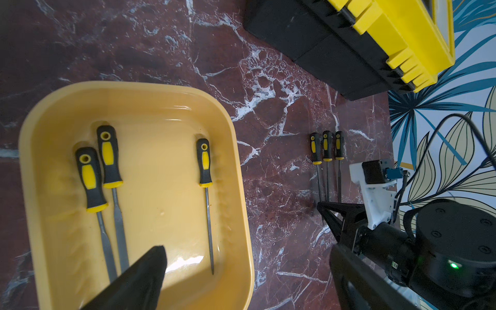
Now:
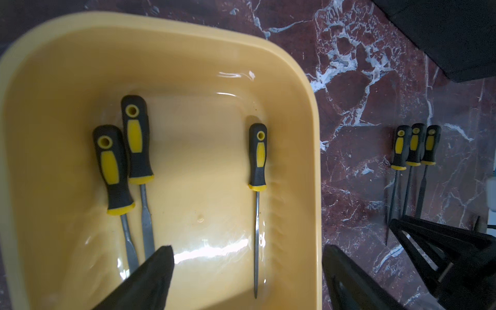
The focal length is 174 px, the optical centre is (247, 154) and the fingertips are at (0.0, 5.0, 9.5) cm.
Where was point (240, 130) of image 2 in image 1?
[190, 144]
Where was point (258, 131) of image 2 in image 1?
[201, 143]
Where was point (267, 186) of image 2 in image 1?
[213, 183]
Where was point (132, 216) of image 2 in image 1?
[106, 213]
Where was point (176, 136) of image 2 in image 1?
[139, 151]
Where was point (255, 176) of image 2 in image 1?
[203, 176]
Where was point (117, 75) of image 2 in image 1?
[94, 112]
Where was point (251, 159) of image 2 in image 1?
[199, 164]
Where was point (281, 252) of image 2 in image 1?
[230, 232]
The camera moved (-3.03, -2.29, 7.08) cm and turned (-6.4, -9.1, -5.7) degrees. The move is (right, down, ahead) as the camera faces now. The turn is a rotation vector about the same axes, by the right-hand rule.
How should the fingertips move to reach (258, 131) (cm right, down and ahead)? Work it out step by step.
In image 1: (201, 143)
Lens distortion: small
Without the rotation = (201, 143) rotated by (6.4, 9.1, 5.7) degrees = (231, 121)
Disparity in x = 231 - 258 = -27 px
Pixels from centre = 231 - 247 = -16 px
Depth = (focal length * move right - pixels from centre * move ahead) / disparity = (174 * (-3.03) - (-16) * 7.08) / (-27) = (-527.22 - (-113.28)) / (-27) = -413.94 / (-27) = 15.3 cm
Right of the camera = (x - centre x) * depth / focal length = (258 - 247) * 15.3 / 174 = 1.0 cm
Down from the camera = (y - centre y) * depth / focal length = (131 - 154) * 15.3 / 174 = -2.0 cm
Offset = (right, down, depth) - fingertips = (1.0, -2.0, 15.3) - (0.0, 5.0, 9.5) = (1.0, -7.0, 5.8) cm
Would closing now pinch that exact spot? no
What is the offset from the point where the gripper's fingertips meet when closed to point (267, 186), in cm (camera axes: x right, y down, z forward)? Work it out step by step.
In image 1: (213, 183)
Lens distortion: small
Without the rotation = (213, 183) rotated by (6.4, 9.1, 5.7) degrees = (240, 161)
Disparity in x = 240 - 267 = -27 px
Pixels from centre = 240 - 247 = -7 px
Depth = (focal length * move right - pixels from centre * move ahead) / disparity = (174 * (-3.03) - (-7) * 7.08) / (-27) = (-527.22 - (-49.56)) / (-27) = -477.66 / (-27) = 17.7 cm
Right of the camera ≈ 2.0 cm
Down from the camera ≈ 3.1 cm
Offset = (right, down, depth) - fingertips = (2.0, 3.1, 17.7) - (0.0, 5.0, 9.5) = (2.0, -1.9, 8.2) cm
Would closing now pinch that exact spot? no
